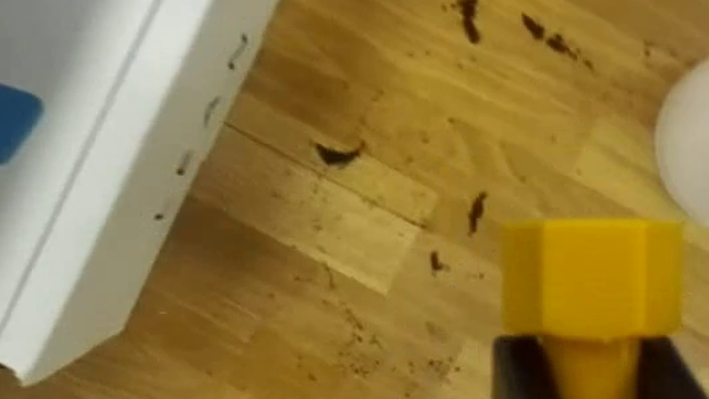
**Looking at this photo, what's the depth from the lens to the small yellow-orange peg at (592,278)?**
about 15.8 centimeters

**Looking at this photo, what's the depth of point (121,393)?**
about 34.5 centimeters

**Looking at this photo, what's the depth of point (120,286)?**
about 29.6 centimeters

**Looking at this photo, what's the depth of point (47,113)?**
about 22.8 centimeters

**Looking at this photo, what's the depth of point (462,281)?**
about 35.0 centimeters

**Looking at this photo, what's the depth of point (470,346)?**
about 35.0 centimeters

